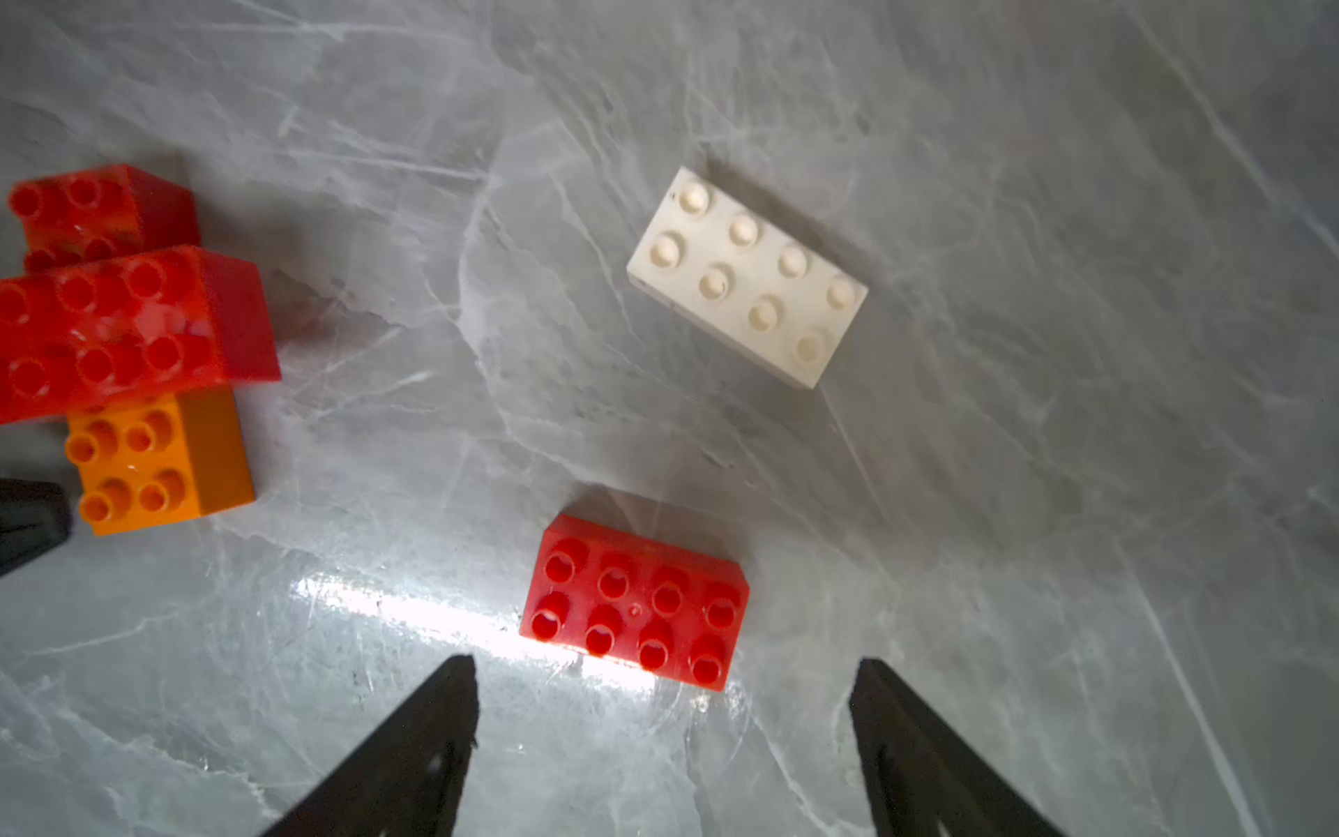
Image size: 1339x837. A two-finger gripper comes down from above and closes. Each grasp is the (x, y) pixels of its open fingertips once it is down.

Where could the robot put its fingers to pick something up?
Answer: [[695, 369], [783, 209]]

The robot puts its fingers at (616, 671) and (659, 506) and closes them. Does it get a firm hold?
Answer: Yes

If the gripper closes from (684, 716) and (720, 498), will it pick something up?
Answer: Yes

